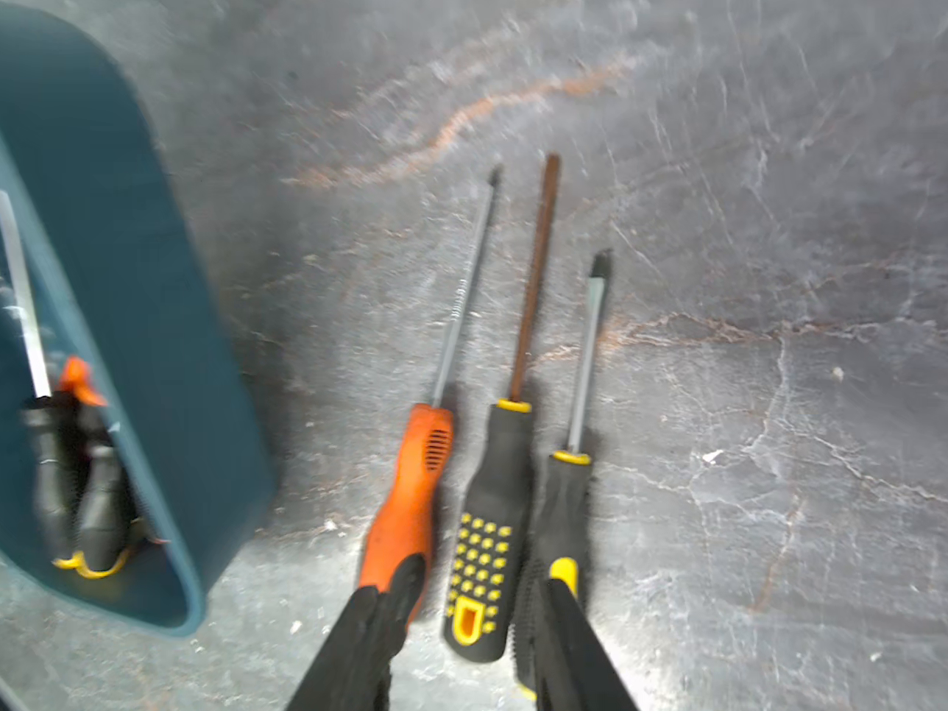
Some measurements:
- measured fingertip distance to the orange screwdriver at pixel [400, 534]: 11.1 centimeters
